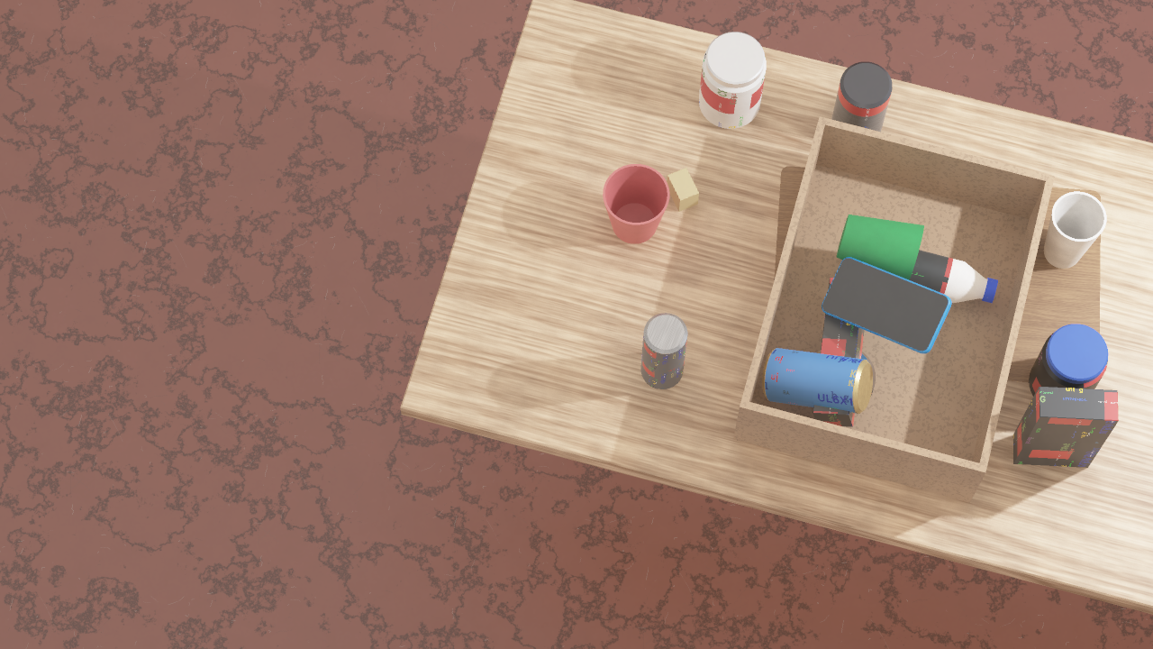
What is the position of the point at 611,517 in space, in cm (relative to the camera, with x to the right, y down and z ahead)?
(5.3, 29.7, 366.5)

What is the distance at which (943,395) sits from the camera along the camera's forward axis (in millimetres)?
2969

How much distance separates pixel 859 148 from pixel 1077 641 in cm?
99.8

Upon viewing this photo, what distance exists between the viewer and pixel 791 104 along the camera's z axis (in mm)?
3120

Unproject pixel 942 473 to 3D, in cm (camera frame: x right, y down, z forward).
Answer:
(43.9, 17.9, 285.4)

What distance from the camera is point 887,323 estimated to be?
287.1 centimetres

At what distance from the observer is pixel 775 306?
9.471ft

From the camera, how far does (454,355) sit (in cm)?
299.2

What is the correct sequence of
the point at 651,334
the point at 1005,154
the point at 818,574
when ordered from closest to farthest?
1. the point at 651,334
2. the point at 1005,154
3. the point at 818,574

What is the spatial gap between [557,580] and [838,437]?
0.896 meters

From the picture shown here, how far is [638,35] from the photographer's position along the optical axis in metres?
3.156

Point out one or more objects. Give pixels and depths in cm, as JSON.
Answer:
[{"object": "jar", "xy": [732, 80], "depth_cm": 298.8}, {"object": "phone", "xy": [886, 305], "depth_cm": 287.7}]

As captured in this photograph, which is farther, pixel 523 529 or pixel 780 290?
pixel 523 529

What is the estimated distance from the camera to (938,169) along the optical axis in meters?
3.001

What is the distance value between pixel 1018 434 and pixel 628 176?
0.582 metres

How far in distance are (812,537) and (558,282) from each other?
82.7 cm

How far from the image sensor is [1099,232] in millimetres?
2933

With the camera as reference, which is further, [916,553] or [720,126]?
[916,553]
